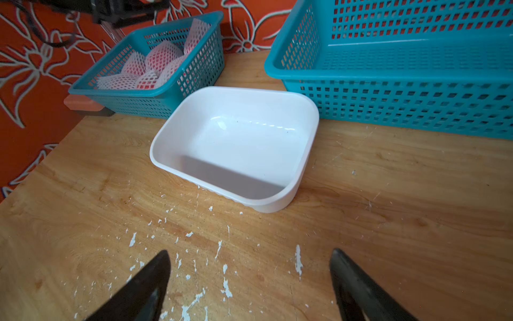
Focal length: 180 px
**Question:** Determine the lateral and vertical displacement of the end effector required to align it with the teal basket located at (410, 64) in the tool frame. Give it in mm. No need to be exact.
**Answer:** right: 272, up: 83

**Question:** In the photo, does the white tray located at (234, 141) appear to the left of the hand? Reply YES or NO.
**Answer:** YES

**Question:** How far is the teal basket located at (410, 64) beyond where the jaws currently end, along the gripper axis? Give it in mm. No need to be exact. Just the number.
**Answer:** 281

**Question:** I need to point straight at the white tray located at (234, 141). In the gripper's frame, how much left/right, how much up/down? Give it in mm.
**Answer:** left: 34, down: 38

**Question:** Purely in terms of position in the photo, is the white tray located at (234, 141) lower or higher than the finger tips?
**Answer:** higher

